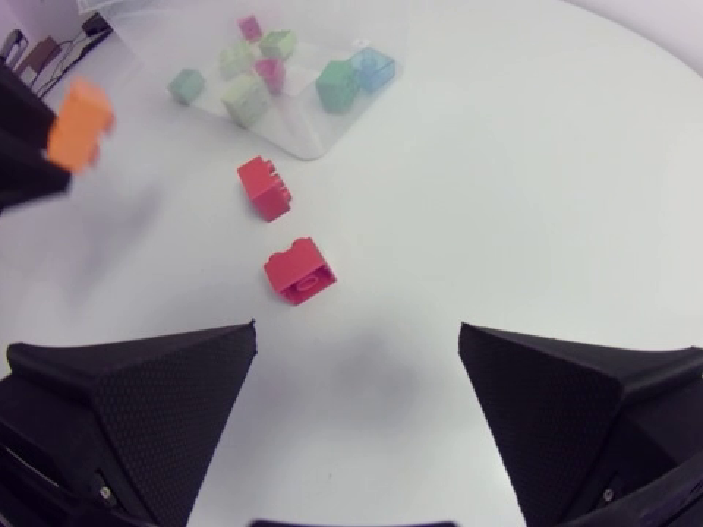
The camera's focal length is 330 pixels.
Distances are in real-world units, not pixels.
The Euclidean distance from the spot at pixel (x=361, y=375) to the spot at pixel (x=406, y=147) measures 0.161 m.
The Euclidean distance from the spot at pixel (x=176, y=204) to the spot at pixel (x=359, y=319) measures 0.184 m.
The Euclidean distance from the spot at pixel (x=317, y=76) to the spot at pixel (x=173, y=233) measures 0.164 m.
Out of the spot at pixel (x=276, y=34) and the spot at pixel (x=176, y=204), the one further from the camera is the spot at pixel (x=176, y=204).
Comparing how far the spot at pixel (x=361, y=375) and the spot at pixel (x=406, y=147) are from the camera, the farther is the spot at pixel (x=406, y=147).
Checking the spot at pixel (x=173, y=233) against the spot at pixel (x=317, y=76), the farther from the camera turns out to be the spot at pixel (x=173, y=233).
The spot at pixel (x=359, y=319) lies at roughly 0.194 m from the camera.
